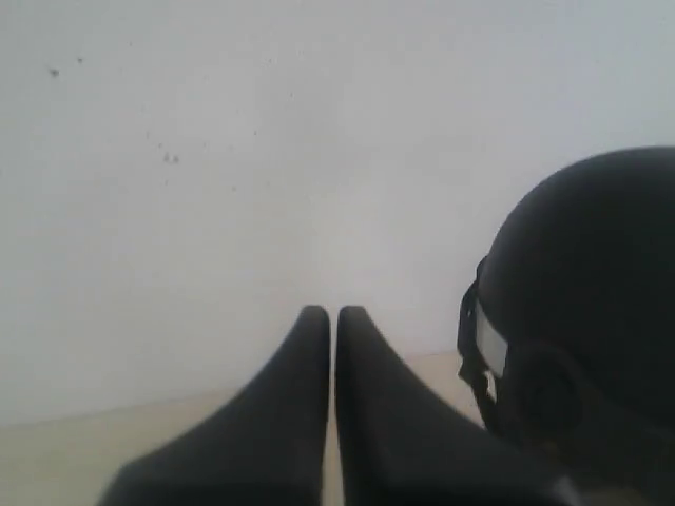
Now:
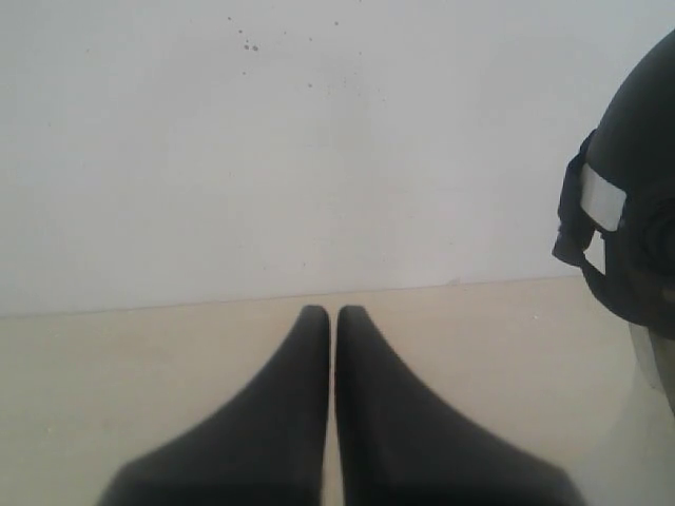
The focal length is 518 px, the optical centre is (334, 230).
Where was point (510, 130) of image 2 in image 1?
[424, 220]
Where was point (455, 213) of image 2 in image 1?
[379, 299]
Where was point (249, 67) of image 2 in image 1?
[169, 177]
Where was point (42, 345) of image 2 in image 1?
out of view
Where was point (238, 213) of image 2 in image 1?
[163, 315]
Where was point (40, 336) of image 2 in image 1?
out of view
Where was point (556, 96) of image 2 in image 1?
[462, 189]
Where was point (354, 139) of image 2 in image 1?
[278, 237]
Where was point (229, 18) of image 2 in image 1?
[147, 133]
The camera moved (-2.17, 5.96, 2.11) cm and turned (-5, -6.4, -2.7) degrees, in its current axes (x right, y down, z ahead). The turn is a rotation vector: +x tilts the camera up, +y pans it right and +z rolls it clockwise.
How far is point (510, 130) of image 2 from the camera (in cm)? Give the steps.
Same point in image 1: (424, 220)
Lens distortion: small
Without the rotation = (424, 220) rotated by (5, 6.4, 2.7) degrees = (487, 179)
Parallax in y = 179 - 130 = 49 px
Pixels from centre = 179 - 230 = -51 px
Depth = (focal length * move down - pixels from centre * move ahead) / parallax = (518 * 5.96 - (-51) * 2.11) / 49 = (3087.28 - (-107.61)) / 49 = 3194.89 / 49 = 65.2 cm
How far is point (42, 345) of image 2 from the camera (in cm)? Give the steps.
Same point in image 1: out of view, so can't triangulate
Depth by eye: about 61.3 cm
